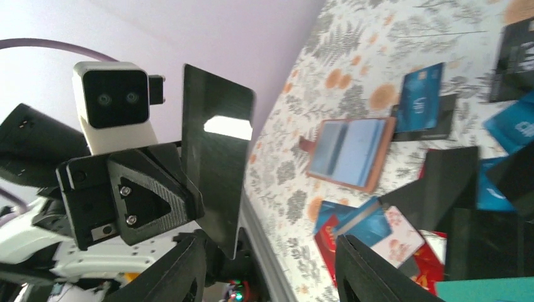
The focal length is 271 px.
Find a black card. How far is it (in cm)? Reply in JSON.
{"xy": [214, 170], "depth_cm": 12.7}
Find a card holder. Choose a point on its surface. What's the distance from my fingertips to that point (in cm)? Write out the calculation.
Where the fingertips would meet: at (273, 249), depth ≈ 9.5 cm
Card holder: at (349, 153), depth ≈ 39.2 cm
Forward = object depth - fingertip depth = 39.2 - 9.5 = 29.7 cm
Right of the fingertips ≈ 11.6 cm
Down from the fingertips ≈ -3.4 cm
Straight-line distance = √(forward² + right² + down²) = √(29.7² + 11.6² + (-3.4)²) = 32.1 cm
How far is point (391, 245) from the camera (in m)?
0.296
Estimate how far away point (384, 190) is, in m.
0.332
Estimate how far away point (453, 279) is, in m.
0.236
